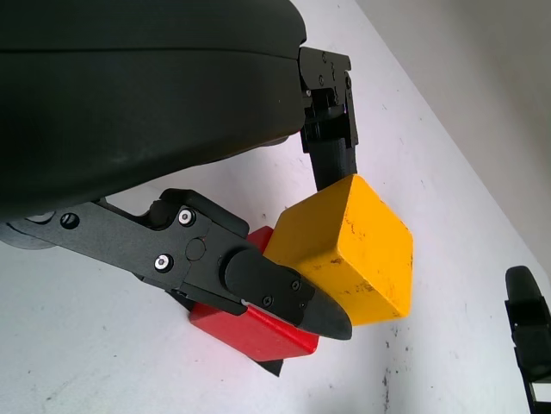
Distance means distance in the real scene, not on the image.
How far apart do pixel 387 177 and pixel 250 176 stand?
182mm

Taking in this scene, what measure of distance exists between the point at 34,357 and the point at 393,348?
0.252 metres

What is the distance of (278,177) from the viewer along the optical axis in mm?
240

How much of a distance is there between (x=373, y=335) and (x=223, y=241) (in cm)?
22.2

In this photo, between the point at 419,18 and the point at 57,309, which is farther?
the point at 419,18

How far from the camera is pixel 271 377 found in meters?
0.189

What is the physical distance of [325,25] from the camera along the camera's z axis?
0.349 m

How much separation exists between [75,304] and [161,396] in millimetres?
55

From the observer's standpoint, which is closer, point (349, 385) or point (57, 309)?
point (57, 309)

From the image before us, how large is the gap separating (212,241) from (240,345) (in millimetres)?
105

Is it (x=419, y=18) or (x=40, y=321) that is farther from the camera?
(x=419, y=18)

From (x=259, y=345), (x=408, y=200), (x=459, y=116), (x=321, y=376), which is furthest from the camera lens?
(x=459, y=116)

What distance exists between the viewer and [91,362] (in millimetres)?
135

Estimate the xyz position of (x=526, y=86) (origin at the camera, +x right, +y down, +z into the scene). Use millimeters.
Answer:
(342, -160, 456)

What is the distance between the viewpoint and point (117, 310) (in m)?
0.147

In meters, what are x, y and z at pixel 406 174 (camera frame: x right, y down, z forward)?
(0.148, -0.033, 0.379)

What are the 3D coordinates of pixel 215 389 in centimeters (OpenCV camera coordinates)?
(-3.0, 9.1, 16.6)

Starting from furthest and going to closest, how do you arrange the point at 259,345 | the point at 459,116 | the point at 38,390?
the point at 459,116 → the point at 259,345 → the point at 38,390

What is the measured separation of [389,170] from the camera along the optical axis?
35.3 cm

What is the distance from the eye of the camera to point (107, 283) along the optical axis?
0.483ft

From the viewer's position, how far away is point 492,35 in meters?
0.429

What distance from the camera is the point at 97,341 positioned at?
0.455 ft

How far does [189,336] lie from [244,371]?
0.038 meters
